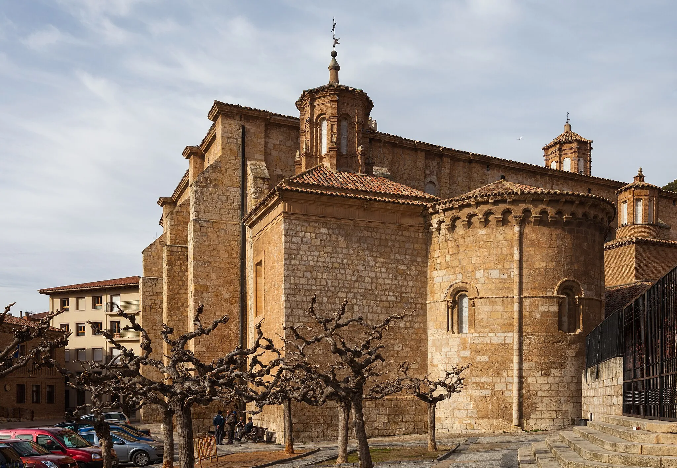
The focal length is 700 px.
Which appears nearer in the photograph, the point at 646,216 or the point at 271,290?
the point at 271,290

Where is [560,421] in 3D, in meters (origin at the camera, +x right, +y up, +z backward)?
(6.68, -5.67, -21.06)

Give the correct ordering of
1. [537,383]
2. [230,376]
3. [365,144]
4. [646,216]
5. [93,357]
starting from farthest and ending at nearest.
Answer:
[93,357], [646,216], [365,144], [537,383], [230,376]

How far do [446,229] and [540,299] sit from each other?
12.5ft

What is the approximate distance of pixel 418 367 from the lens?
23.0 meters

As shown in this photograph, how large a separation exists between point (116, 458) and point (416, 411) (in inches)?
378

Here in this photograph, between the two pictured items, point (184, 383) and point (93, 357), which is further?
point (93, 357)

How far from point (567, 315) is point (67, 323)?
138 feet

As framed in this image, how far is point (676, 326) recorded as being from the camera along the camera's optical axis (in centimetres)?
927

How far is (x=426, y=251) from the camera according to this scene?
78.4ft

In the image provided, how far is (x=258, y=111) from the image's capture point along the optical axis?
2730cm

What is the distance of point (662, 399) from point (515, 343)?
476 inches

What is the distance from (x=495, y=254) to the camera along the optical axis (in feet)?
72.5

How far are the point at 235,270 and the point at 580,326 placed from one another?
41.3 ft

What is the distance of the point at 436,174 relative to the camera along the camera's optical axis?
1184 inches

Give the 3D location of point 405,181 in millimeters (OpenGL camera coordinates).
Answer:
(2799, 2219, -29203)

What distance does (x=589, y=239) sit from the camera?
22.6m

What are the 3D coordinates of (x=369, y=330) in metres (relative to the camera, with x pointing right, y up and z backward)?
(0.83, -2.55, -18.50)

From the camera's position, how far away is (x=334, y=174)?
2477 cm

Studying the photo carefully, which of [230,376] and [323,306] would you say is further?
[323,306]

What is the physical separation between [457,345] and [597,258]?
5.51 metres

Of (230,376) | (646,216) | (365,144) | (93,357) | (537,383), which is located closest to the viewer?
(230,376)

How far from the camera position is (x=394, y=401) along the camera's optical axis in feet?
74.3
